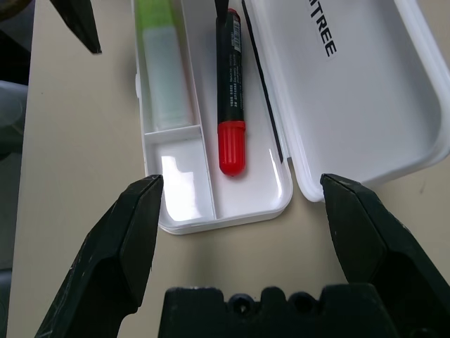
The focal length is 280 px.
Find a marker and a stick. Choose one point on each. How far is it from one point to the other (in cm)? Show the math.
Marker: at (230, 91), depth ≈ 17.9 cm
Stick: at (162, 71), depth ≈ 19.4 cm
Gap across the image ≈ 5.1 cm
Depth gap = 19.4 - 17.9 = 1.5 cm
Total distance = √(gap across the image² + depth gap²) = √(5.1² + 1.5²) = 5.3 cm
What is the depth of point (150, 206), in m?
0.105
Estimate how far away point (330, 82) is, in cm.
13.8
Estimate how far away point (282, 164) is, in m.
0.170
